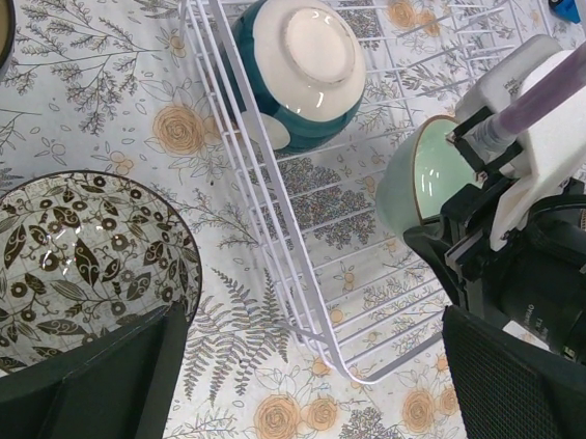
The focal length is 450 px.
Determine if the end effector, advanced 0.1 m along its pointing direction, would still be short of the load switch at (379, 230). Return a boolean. Load switch not found.
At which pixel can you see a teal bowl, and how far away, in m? (306, 62), 0.298 m
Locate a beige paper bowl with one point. Beige paper bowl not visible.
